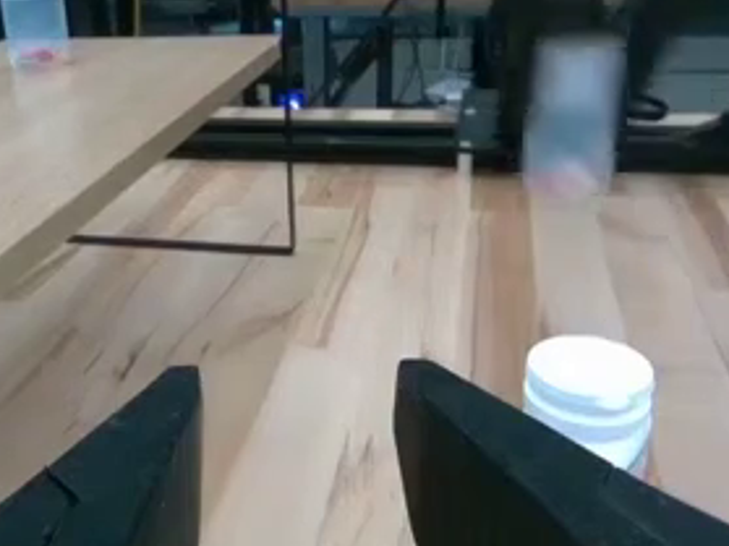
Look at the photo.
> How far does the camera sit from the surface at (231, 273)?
56.7 cm
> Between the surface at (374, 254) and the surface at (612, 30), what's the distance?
28.7 cm
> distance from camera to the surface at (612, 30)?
33.5 cm
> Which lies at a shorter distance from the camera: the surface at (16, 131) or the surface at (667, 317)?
the surface at (16, 131)
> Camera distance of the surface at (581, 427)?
29.1 cm
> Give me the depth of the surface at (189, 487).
8.6 cm
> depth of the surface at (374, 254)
59.7 cm
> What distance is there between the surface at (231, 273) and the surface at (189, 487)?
48.7 cm
